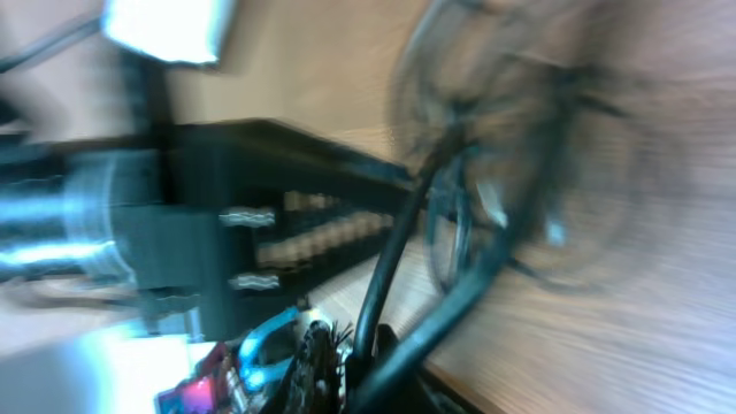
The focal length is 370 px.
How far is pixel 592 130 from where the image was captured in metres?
0.301

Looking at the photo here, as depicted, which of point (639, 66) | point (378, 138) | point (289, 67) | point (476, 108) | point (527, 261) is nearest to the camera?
point (639, 66)

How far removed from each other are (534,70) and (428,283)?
11.75 inches

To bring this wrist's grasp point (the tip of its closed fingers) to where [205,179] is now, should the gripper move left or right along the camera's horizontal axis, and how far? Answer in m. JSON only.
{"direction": "left", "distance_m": 0.047}

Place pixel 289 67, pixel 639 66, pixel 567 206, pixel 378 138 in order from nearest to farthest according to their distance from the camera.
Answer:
pixel 639 66 < pixel 567 206 < pixel 378 138 < pixel 289 67

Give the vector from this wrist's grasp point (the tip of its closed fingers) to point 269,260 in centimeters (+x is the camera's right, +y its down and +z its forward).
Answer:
(-3.1, -1.7, 2.9)

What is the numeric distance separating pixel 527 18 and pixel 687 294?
10.20 inches

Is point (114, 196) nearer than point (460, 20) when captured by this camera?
Yes

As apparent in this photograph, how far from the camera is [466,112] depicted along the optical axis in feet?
1.357

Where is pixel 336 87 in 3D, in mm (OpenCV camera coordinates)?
(-52, -214, 680)

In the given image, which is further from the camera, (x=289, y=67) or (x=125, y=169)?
(x=289, y=67)

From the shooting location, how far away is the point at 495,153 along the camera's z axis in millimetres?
386

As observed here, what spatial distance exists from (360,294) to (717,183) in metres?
0.546

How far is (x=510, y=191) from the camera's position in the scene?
14.65 inches

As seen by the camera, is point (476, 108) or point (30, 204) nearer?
point (30, 204)

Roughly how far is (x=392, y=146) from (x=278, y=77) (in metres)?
0.505

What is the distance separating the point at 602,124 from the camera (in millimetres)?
295

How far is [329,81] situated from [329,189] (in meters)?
0.619

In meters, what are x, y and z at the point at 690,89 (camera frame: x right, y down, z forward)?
(0.216, -0.077, 0.245)

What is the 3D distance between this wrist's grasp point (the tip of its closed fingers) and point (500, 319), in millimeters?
363

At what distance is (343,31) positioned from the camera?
0.633 metres

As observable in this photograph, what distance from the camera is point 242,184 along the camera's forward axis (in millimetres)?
112

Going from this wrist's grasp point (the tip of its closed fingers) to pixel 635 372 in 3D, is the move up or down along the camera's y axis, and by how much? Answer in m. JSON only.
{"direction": "down", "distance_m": 0.100}

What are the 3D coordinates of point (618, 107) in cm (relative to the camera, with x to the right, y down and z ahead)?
(19.4, -7.5, 28.3)

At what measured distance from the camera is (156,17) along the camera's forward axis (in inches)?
4.75

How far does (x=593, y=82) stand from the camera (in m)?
0.296
